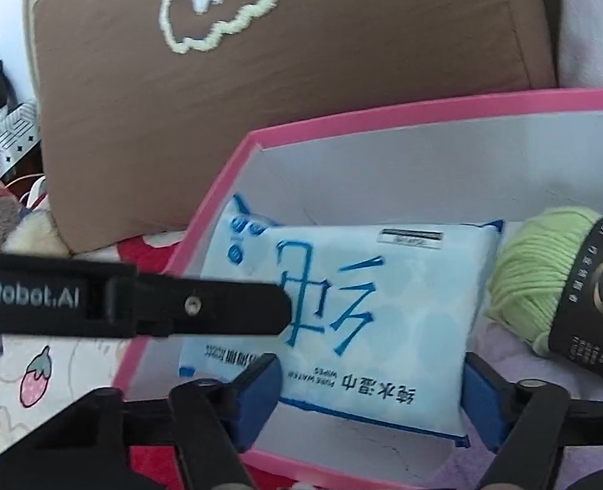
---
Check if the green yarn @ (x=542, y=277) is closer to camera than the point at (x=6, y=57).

Yes.

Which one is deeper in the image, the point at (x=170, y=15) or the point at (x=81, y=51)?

The point at (x=81, y=51).

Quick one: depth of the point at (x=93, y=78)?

42.2 centimetres.

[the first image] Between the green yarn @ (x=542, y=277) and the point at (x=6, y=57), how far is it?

148.2 centimetres.

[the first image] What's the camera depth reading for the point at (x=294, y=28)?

26.3 centimetres.

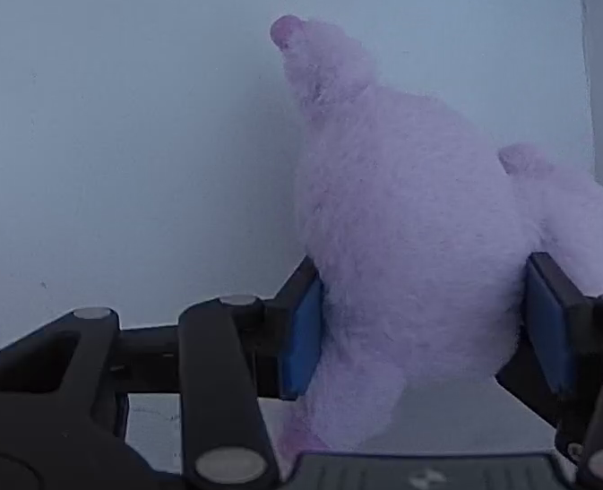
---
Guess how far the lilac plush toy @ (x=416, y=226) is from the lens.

12.6 centimetres.

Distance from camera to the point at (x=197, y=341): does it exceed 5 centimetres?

Yes.

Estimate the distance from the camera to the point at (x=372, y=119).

13.6 centimetres.

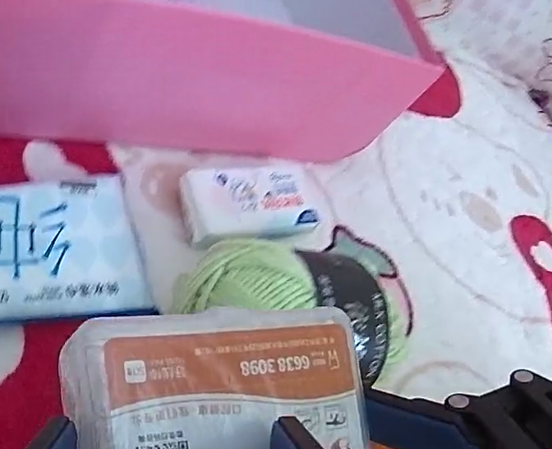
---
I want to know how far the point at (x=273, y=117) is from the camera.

36.0 centimetres.

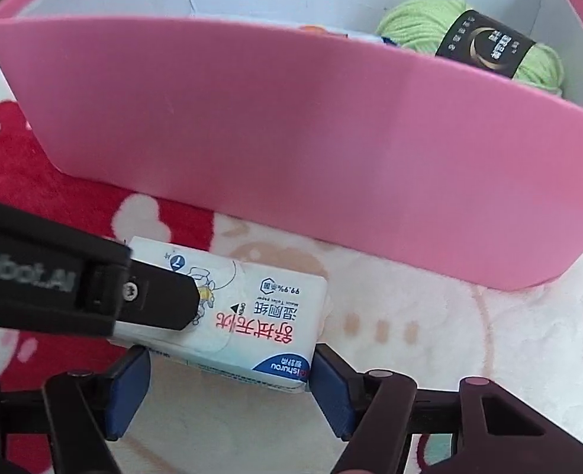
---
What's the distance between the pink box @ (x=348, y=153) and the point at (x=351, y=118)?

1.7 centimetres.

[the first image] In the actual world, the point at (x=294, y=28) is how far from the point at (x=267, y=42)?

2.3 centimetres.

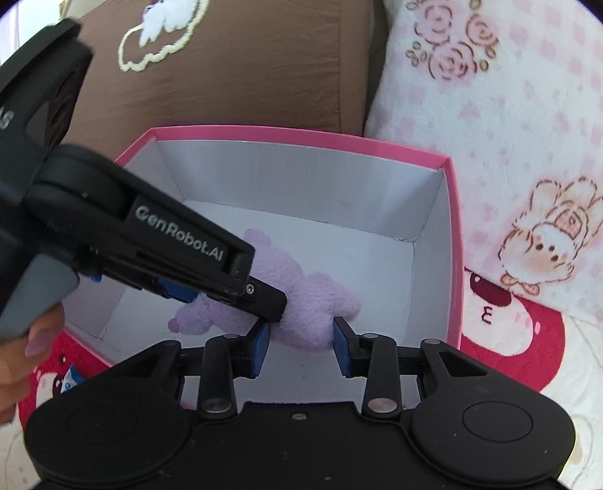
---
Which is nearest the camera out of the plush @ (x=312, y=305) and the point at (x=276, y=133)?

The plush @ (x=312, y=305).

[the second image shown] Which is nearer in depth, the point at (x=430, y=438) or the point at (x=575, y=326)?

The point at (x=575, y=326).

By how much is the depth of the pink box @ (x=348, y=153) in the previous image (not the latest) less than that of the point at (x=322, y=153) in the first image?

14.6 centimetres.

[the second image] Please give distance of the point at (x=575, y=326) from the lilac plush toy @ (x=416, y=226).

3.7 centimetres.

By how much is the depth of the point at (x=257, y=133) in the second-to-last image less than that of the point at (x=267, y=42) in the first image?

11.6 centimetres.

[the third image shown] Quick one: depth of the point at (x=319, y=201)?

40.3 centimetres.

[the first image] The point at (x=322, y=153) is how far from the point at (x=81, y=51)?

32.9 centimetres.

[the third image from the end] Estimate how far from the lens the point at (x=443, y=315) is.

40.6 centimetres.

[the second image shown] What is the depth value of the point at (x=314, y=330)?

12.6 centimetres.

